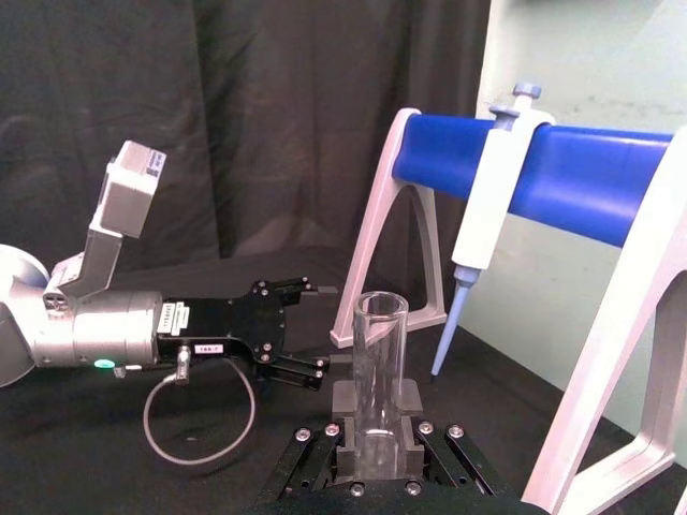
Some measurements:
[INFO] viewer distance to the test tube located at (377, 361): 14 centimeters
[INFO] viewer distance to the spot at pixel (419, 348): 52 centimeters
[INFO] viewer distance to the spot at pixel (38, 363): 29 centimeters
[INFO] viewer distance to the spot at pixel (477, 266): 32 centimeters
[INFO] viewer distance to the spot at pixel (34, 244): 63 centimeters
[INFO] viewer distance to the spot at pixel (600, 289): 69 centimeters
